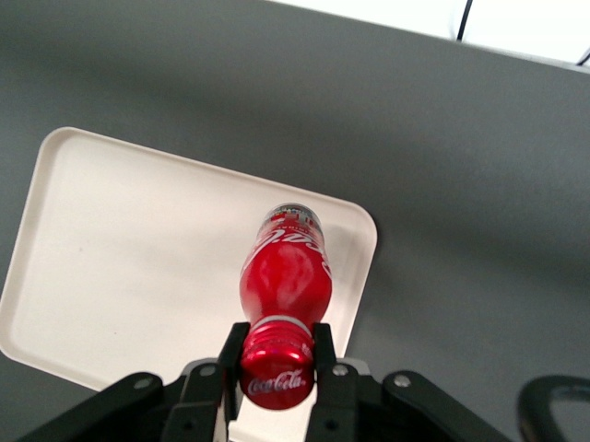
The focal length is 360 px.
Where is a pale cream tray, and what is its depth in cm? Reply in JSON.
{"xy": [138, 239], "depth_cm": 38.2}
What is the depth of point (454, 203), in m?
0.347
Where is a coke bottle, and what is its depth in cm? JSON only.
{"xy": [287, 276], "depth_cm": 16.4}
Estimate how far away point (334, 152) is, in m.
0.361
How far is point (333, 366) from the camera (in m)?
0.112
